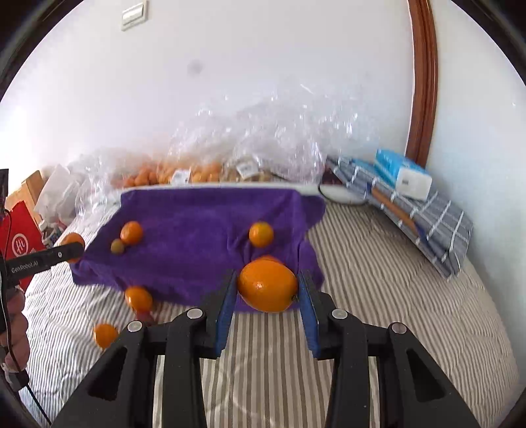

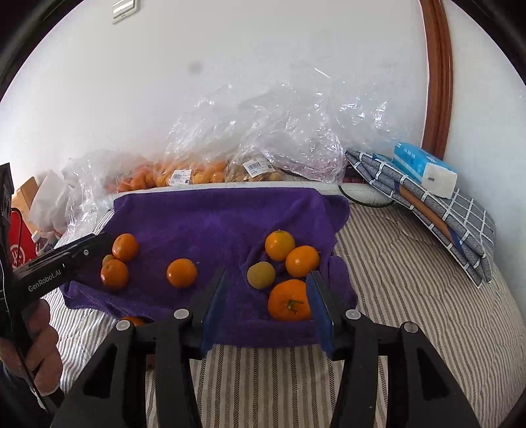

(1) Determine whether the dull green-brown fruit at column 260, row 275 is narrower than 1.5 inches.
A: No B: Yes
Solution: B
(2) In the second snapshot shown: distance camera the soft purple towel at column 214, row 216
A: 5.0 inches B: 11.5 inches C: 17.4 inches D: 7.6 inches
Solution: B
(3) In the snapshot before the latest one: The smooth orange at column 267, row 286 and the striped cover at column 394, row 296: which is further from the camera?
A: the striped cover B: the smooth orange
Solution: A
